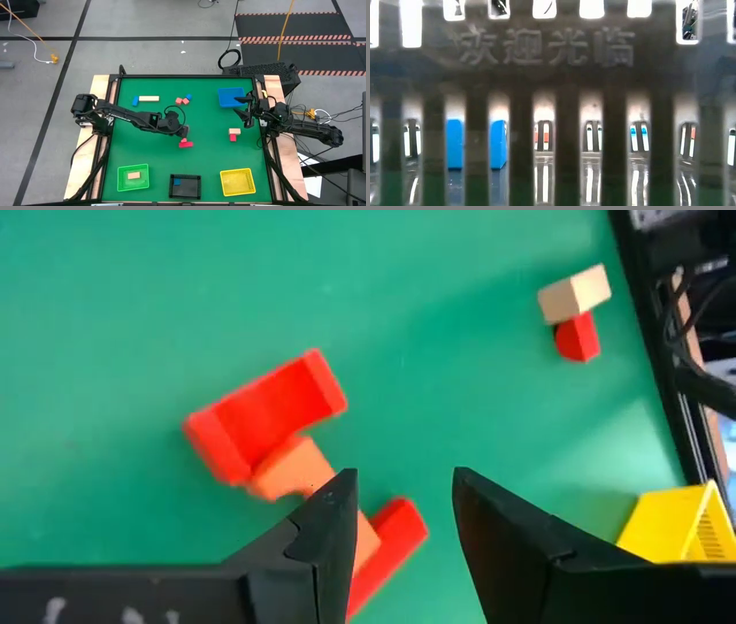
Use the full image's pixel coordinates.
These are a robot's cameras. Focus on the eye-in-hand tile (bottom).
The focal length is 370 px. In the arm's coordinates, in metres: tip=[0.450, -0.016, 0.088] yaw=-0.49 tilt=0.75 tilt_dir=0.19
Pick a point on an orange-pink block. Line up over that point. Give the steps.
Orange-pink block: pixel (287, 468)
Spot straight below the gripper: (313, 476)
Offset right in the image ≈ -0.012 m
Offset up in the image ≈ 0.004 m
Image right, in the arm's axes = (cos(yaw), sin(yaw)) = (cos(-0.49), sin(-0.49)) = (0.882, -0.471)
Image up, in the arm's axes = (-sin(yaw), cos(yaw)) = (0.471, 0.882)
Move = offset right * image right + offset up * image up = -0.012 * (0.882, -0.471) + 0.004 * (0.471, 0.882) = (-0.009, 0.009) m
Goal = tip + move = (0.450, -0.016) + (-0.009, 0.009) = (0.441, -0.007) m
Distance to move = sqrt((-0.009)^2 + 0.009^2) = 0.013 m
Already lined up (within 0.02 m)? 0.013 < 0.02, so yes
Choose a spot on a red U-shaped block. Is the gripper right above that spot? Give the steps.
Red U-shaped block: pixel (263, 408)
Spot straight below the gripper: (313, 476)
Offset right in the image ≈ -0.019 m
Offset up in the image ≈ 0.029 m
Image right, in the arm's axes = (cos(yaw), sin(yaw)) = (cos(-0.49), sin(-0.49)) = (0.882, -0.471)
Image up, in the arm's axes = (-sin(yaw), cos(yaw)) = (0.471, 0.882)
Move = offset right * image right + offset up * image up = -0.019 * (0.882, -0.471) + 0.029 * (0.471, 0.882) = (-0.003, 0.035) m
Goal = tip + move = (0.450, -0.016) + (-0.003, 0.035) = (0.447, 0.019) m
Distance to move = sqrt((-0.003)^2 + 0.035^2) = 0.035 m
Lined up (within 0.02 m)? 0.035 >= 0.02, so no
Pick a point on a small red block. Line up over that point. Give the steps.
Small red block: pixel (396, 538)
Spot straight below the gripper: (313, 476)
Offset right in the image ≈ 0.054 m
Offset up in the image ≈ -0.033 m
Image right, in the arm's axes = (cos(yaw), sin(yaw)) = (cos(-0.49), sin(-0.49)) = (0.882, -0.471)
Image up, in the arm's axes = (-sin(yaw), cos(yaw)) = (0.471, 0.882)
Move = offset right * image right + offset up * image up = 0.054 * (0.882, -0.471) + (-0.033) * (0.471, 0.882) = (0.032, -0.055) m
Goal = tip + move = (0.450, -0.016) + (0.032, -0.055) = (0.482, -0.071) m
Distance to move = sqrt(0.032^2 + (-0.055)^2) = 0.064 m
Already lined up (within 0.02 m)? 0.064 >= 0.02, so no
